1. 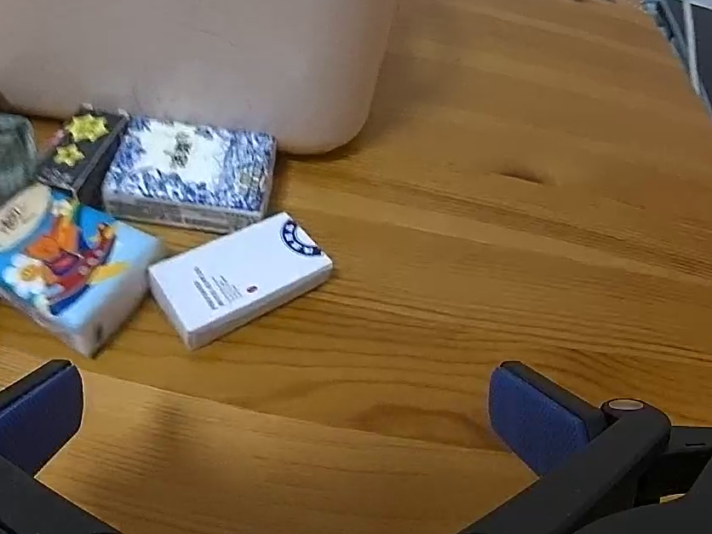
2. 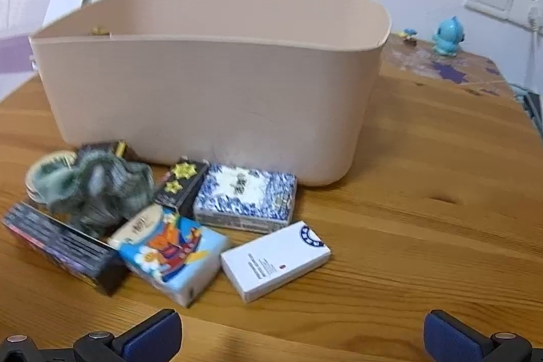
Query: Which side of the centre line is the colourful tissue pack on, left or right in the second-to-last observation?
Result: left
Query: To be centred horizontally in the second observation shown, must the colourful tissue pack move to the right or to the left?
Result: right
